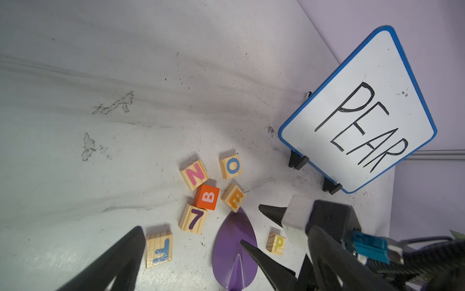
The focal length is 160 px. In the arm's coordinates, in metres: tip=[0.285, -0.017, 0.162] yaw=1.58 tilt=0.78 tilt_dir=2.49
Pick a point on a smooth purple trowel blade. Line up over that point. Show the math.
Smooth purple trowel blade: pixel (235, 267)
Spot straight below the gripper: (172, 195)
Offset right in the picture ≈ 0.085 m
Offset up in the picture ≈ -0.097 m
Picture right, in the arm's axes = (cos(yaw), sin(yaw)) = (cos(1.58), sin(1.58)) = (-0.009, 1.000)
Picture up, in the arm's axes = (-sin(yaw), cos(yaw)) = (-1.000, -0.009)
Move = offset right * picture right + offset up * picture up = 0.085 * (-0.009, 1.000) + (-0.097) * (-1.000, -0.009) = (0.096, 0.086) m
Goal = tip + move = (0.285, -0.017) + (0.096, 0.086) = (0.381, 0.069) m
Length of the move = sqrt(0.096^2 + 0.086^2) = 0.129 m
Already lined up (within 0.02 m)? 0.129 >= 0.02, so no
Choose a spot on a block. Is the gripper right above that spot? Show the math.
Block: pixel (158, 254)
Spot straight below the gripper: (172, 195)
Offset right in the picture ≈ -0.016 m
Offset up in the picture ≈ -0.060 m
Picture right, in the arm's axes = (cos(yaw), sin(yaw)) = (cos(1.58), sin(1.58)) = (-0.009, 1.000)
Picture up, in the arm's axes = (-sin(yaw), cos(yaw)) = (-1.000, -0.009)
Move = offset right * picture right + offset up * picture up = -0.016 * (-0.009, 1.000) + (-0.060) * (-1.000, -0.009) = (0.060, -0.015) m
Goal = tip + move = (0.285, -0.017) + (0.060, -0.015) = (0.345, -0.032) m
Length of the move = sqrt(0.060^2 + (-0.015)^2) = 0.062 m
Lined up (within 0.02 m)? 0.062 >= 0.02, so no
